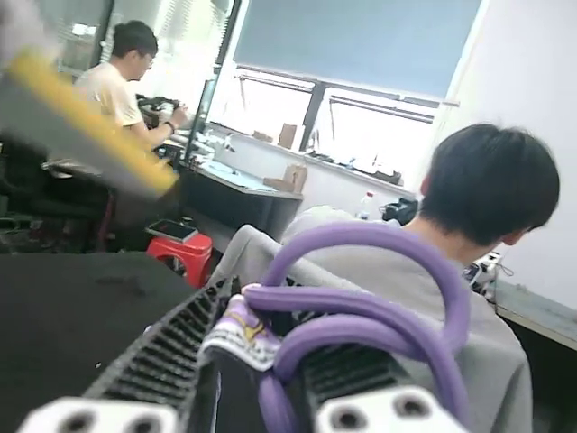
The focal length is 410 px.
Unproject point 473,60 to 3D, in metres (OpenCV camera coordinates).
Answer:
(1.067, -0.846, 2.287)

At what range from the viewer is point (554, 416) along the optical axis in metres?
1.57

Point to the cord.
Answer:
[361, 311]

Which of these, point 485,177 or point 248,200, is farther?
point 248,200

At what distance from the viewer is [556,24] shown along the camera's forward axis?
80.22 inches

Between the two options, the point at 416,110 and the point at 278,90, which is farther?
the point at 278,90

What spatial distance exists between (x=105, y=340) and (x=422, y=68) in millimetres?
2485

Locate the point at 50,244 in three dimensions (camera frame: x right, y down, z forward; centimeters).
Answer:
(-128.7, 17.8, 225.9)

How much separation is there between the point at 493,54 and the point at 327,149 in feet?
3.93

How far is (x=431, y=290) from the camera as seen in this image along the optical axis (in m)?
0.65

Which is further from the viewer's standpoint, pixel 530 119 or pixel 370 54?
pixel 370 54

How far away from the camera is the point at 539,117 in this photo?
2035 millimetres

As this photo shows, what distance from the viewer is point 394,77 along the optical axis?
8.616 feet

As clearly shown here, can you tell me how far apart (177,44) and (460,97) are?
7.604 feet

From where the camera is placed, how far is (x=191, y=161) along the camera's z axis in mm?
2714

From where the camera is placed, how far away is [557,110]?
1.99 metres

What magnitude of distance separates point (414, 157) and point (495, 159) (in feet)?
6.67

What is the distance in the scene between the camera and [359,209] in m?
2.66
